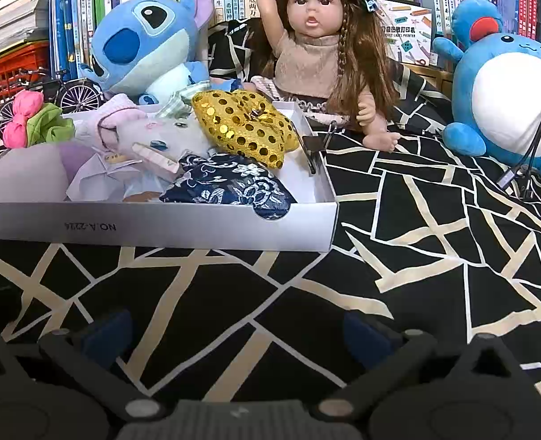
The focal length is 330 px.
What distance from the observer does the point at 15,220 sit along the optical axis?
0.181m

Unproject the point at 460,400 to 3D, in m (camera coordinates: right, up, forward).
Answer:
(0.043, -0.038, 0.056)

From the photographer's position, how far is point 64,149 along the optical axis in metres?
0.219

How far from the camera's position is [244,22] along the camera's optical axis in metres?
0.418

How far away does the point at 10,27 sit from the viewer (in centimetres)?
33.6

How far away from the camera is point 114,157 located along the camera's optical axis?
0.776 ft

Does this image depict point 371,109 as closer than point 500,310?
No

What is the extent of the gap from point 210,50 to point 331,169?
0.956 ft

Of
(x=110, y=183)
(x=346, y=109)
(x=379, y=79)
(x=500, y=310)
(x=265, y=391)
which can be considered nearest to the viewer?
(x=265, y=391)

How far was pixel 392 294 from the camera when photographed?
0.574 feet

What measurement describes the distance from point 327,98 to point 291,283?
0.925 feet

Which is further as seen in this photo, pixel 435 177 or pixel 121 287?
pixel 435 177

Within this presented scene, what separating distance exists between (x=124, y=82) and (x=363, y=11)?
0.300m

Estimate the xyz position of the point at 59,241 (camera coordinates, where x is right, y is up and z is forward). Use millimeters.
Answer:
(-143, -14, 194)

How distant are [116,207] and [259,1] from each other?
0.315 metres

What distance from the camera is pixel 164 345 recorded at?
140 mm

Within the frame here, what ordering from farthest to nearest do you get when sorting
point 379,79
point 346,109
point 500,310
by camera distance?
point 346,109 > point 379,79 > point 500,310

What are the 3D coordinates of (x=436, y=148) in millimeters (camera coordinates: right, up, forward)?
(210, 91, 375)

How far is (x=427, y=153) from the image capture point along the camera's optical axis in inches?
14.17

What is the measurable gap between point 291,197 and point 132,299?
0.357 ft

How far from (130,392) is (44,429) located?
2.2cm

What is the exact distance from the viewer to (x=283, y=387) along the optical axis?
0.420 ft

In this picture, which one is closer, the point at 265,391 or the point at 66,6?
the point at 265,391
